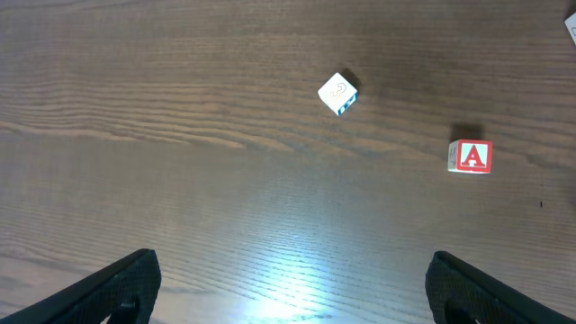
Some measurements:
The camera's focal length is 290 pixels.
[request] Which half of the photo would you search to find the block near (469, 152), left or right? Format: JSON
[reply] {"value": "right"}
[request] Swiping the block near (469, 152) away from the gripper: right or left, from the camera's view? Format: JSON
[reply] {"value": "right"}
